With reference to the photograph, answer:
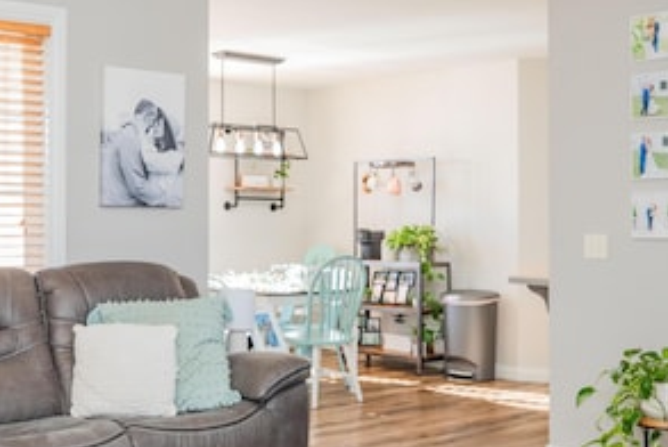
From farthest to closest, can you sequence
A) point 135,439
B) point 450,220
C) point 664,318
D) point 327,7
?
1. point 450,220
2. point 327,7
3. point 664,318
4. point 135,439

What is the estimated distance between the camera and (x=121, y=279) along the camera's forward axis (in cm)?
407

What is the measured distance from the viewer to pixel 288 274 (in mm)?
7408

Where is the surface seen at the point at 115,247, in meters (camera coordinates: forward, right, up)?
(4.53, -1.02, -0.11)

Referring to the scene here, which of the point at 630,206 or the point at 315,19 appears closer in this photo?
the point at 630,206

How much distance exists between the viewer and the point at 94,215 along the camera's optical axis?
4.46m

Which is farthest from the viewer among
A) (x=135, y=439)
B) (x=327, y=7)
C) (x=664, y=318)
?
(x=327, y=7)

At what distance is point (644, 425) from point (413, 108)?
15.1ft

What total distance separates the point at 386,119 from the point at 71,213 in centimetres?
467

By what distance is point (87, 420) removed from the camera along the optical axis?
3.45m

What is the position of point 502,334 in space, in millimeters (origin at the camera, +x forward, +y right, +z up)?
(7773, 1289, -851)

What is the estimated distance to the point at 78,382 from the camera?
12.0 feet

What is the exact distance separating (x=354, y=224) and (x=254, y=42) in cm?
259

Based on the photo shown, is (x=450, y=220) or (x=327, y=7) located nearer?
(x=327, y=7)

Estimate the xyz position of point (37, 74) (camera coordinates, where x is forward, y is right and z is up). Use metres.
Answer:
(4.35, -1.33, 0.67)

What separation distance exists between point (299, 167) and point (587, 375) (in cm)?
476

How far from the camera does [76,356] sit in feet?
12.2

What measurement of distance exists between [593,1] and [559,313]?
1.53 meters

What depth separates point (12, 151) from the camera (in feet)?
14.0

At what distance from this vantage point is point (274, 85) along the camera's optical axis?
8822 mm

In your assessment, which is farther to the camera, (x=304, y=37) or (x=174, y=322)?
(x=304, y=37)

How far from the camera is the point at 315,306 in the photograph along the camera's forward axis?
664 centimetres

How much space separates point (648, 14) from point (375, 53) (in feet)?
9.59
